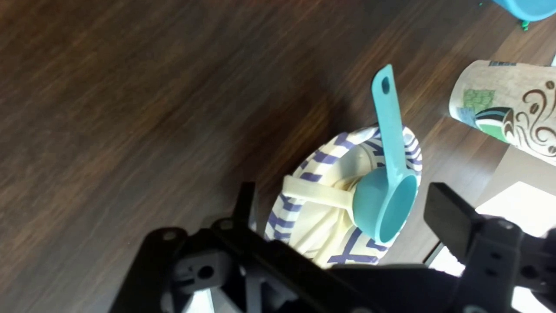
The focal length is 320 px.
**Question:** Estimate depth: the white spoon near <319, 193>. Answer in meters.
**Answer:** 0.181

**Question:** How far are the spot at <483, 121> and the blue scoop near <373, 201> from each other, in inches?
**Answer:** 5.8

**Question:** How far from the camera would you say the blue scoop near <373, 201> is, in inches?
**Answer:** 8.9

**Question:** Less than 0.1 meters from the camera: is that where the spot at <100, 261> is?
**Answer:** No.

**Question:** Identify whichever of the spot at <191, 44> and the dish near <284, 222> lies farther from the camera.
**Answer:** dish near <284, 222>

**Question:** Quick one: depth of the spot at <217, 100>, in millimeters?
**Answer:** 173

